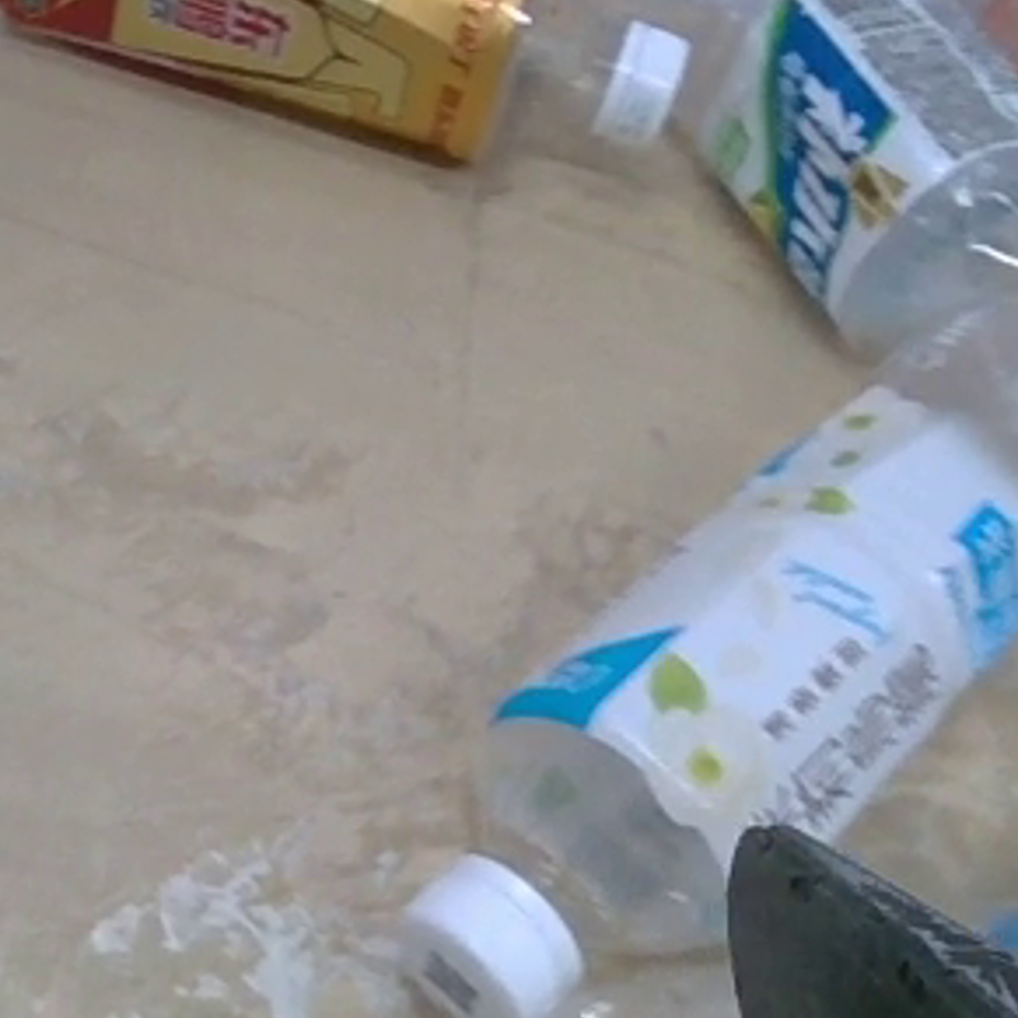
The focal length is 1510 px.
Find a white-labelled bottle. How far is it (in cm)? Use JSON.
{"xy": [725, 718], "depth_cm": 26.1}
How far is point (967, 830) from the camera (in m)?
0.333
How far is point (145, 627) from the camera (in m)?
0.322
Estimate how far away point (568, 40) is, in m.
0.433
